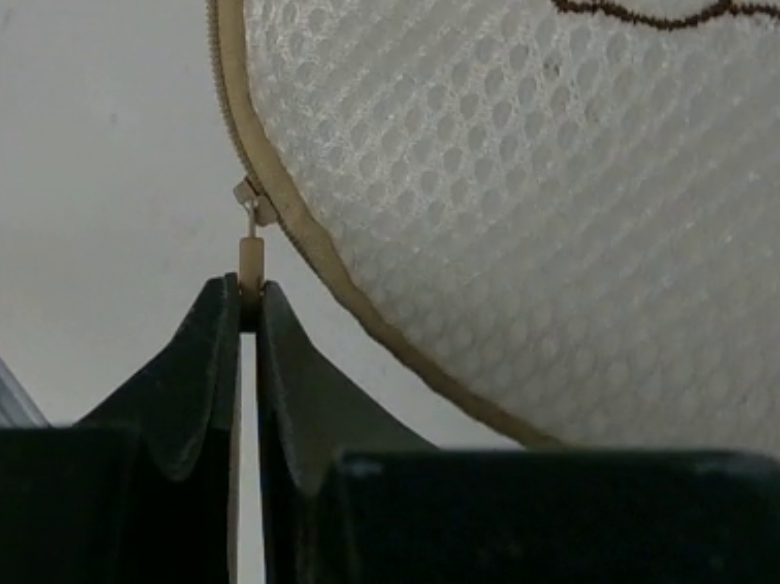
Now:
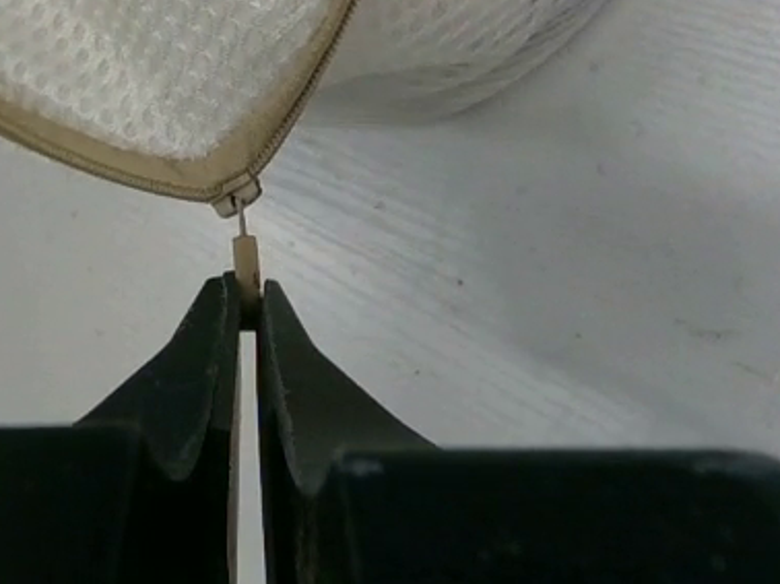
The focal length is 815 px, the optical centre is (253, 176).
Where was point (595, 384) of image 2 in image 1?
out of view
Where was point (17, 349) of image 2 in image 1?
hidden
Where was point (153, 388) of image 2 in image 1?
on the gripper
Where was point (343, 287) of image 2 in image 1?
hidden
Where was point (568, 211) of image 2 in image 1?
out of view
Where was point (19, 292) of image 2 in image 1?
hidden
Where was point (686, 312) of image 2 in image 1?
out of view
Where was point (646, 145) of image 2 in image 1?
out of view
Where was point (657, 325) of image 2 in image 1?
out of view
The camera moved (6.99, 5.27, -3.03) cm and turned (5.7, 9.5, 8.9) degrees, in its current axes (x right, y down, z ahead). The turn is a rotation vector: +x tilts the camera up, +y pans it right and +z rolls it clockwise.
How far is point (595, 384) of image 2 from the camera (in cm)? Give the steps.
In image 1: out of view, so can't triangulate
Depth ≈ 21.1 cm
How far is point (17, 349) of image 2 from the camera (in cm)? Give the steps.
In image 1: hidden, so can't triangulate
Depth ≈ 31.5 cm
